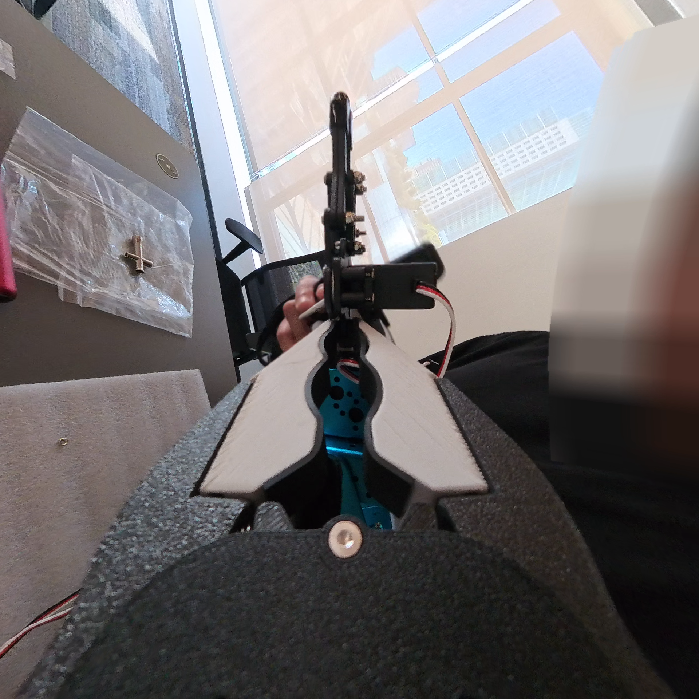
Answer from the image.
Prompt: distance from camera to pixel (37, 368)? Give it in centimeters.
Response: 21.7 cm, roughly.

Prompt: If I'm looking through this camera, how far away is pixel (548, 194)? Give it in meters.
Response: 1.487 m from the camera.

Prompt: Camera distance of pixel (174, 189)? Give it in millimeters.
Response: Approximately 429 mm.

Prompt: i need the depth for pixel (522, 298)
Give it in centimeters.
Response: Maybe 135.7 cm.

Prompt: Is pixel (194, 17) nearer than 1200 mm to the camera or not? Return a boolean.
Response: false

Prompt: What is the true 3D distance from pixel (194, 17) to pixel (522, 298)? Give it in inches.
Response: approx 153.3 in

